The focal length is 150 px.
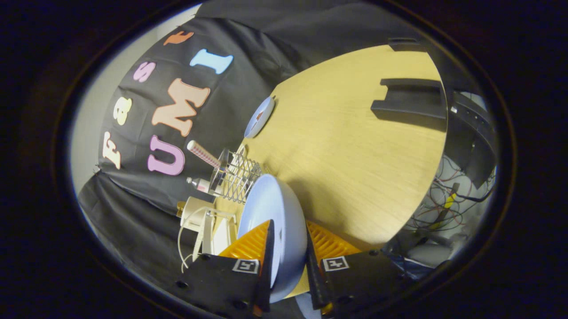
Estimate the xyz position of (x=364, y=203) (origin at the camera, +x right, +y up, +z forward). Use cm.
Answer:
(7.6, -4.4, 12.5)

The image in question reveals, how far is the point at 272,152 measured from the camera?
350 millimetres

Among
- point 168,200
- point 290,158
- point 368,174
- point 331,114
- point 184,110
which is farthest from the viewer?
point 168,200

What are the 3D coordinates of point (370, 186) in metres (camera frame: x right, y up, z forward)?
(0.083, -0.025, 0.128)

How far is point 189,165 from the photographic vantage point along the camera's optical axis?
836 mm

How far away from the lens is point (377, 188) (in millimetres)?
121

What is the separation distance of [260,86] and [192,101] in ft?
1.42

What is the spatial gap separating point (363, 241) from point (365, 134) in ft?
0.46

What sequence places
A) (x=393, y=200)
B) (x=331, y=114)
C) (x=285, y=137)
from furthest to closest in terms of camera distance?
(x=285, y=137) → (x=331, y=114) → (x=393, y=200)

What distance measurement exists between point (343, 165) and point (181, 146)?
3.195ft

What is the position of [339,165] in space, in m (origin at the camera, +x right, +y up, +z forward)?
(0.065, 0.000, 0.174)

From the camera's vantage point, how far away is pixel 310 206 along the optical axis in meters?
0.18

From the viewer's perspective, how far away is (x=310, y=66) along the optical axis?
0.73 metres

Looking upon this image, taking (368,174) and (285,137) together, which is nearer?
(368,174)

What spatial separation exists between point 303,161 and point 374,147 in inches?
4.69

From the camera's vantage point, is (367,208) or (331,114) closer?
(367,208)

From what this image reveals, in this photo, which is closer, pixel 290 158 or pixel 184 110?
pixel 290 158

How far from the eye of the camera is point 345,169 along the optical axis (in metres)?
0.16

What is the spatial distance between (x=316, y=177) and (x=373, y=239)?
121 mm

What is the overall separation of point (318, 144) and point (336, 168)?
67mm

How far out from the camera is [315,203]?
6.92 inches

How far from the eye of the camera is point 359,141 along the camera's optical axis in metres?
0.16

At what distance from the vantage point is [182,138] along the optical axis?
73.8 cm
